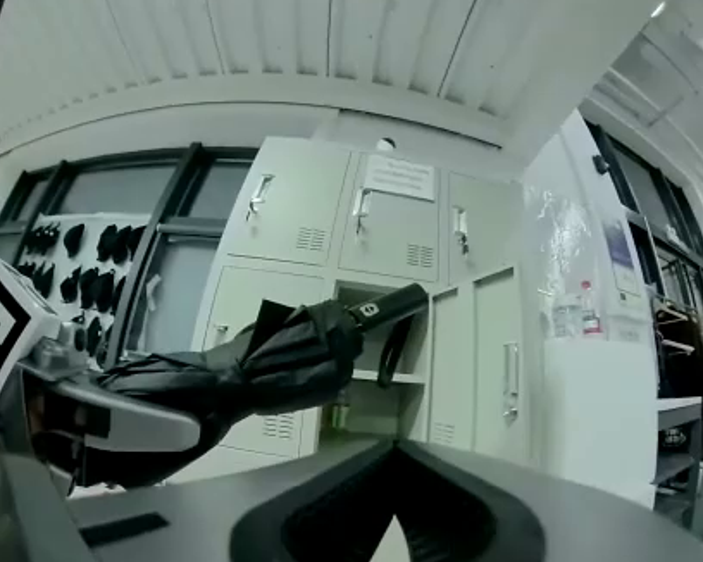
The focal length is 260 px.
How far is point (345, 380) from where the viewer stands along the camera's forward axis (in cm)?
18.9

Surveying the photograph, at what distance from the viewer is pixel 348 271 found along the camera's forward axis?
2.150 feet

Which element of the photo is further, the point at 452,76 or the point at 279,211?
the point at 452,76

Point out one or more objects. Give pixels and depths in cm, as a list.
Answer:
- umbrella (247, 371): 17.4 cm

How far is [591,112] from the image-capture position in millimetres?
2496

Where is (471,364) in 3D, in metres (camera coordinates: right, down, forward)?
(0.233, 0.163, 0.456)

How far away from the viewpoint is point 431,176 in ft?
2.603

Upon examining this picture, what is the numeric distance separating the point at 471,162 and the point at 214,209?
1704 millimetres

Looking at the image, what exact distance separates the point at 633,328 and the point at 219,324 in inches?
85.09

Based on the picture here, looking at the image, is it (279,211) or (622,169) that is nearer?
(279,211)

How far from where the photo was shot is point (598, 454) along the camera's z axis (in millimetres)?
392

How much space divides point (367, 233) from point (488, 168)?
1.277 meters

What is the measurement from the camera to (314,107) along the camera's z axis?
5.189 ft

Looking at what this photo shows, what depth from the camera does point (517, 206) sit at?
2.546 feet

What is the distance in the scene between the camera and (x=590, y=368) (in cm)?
48.2

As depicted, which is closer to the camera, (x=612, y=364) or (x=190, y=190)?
(x=612, y=364)

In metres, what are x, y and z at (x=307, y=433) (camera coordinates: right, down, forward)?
(-0.104, 0.322, 0.505)

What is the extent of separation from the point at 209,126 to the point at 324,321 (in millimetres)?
2126
